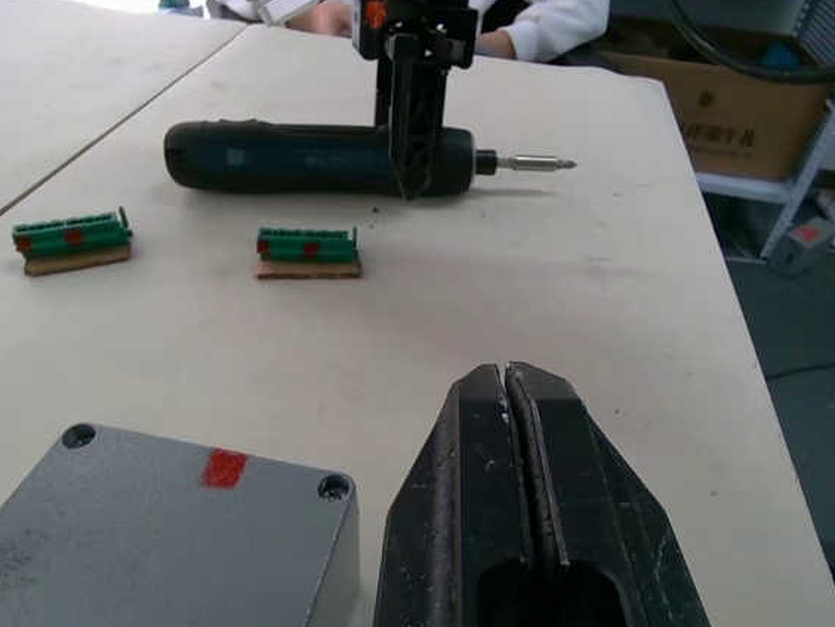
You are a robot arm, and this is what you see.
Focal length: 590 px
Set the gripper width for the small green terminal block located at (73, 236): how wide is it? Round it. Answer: Looks like 0.02 m.
